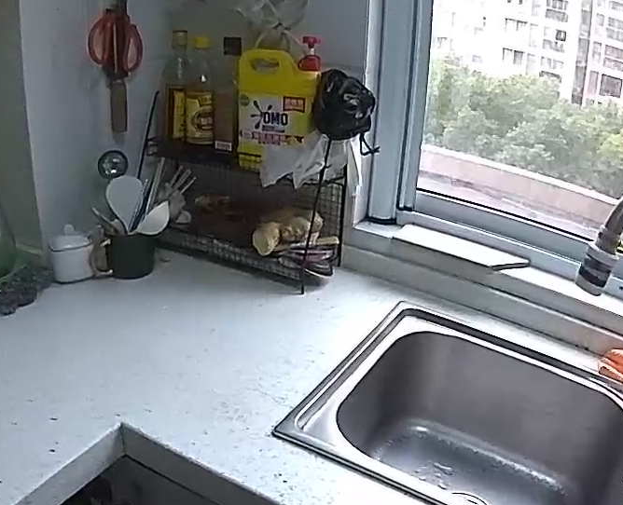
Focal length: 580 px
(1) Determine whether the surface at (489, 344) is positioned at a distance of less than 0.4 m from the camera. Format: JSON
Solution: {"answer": false}
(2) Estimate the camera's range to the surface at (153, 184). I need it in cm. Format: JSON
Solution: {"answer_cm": 101.6}
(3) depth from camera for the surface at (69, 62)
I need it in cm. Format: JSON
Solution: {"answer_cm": 90.9}
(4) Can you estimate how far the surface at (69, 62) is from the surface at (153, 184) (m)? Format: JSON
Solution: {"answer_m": 0.276}
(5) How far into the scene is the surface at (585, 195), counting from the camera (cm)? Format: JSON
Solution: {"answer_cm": 96.3}
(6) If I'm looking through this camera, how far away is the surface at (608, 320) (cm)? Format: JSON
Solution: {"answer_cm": 86.4}
